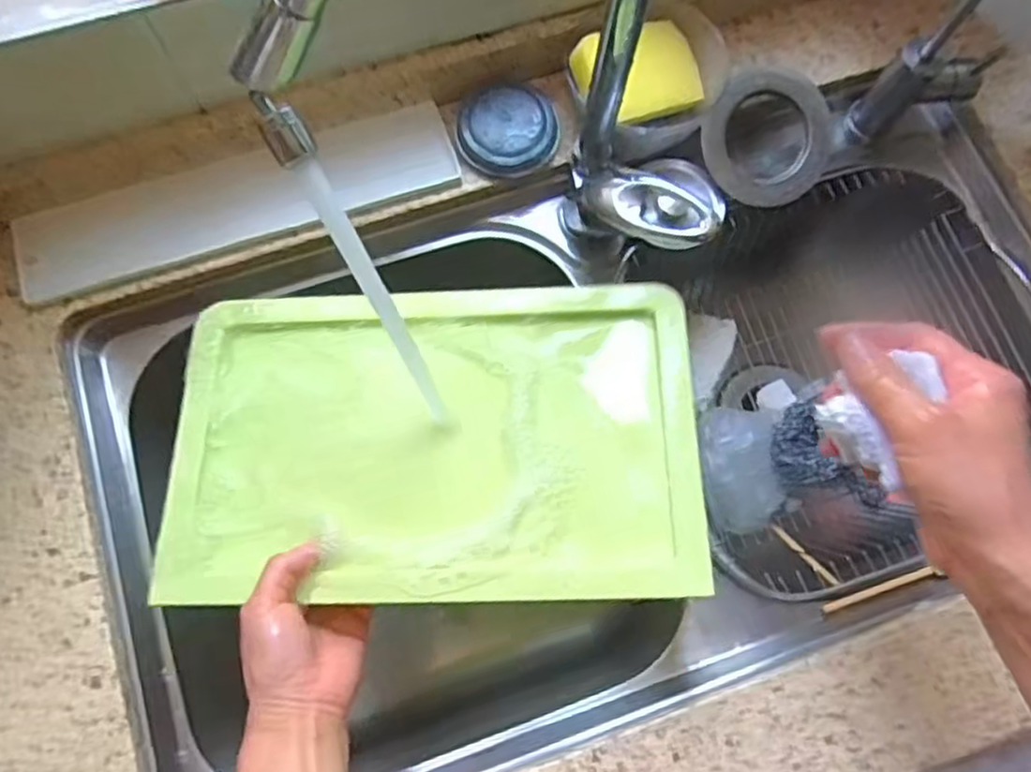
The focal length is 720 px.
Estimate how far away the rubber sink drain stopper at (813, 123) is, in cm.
59.8
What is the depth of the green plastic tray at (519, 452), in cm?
49.4
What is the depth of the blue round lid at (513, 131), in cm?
58.0
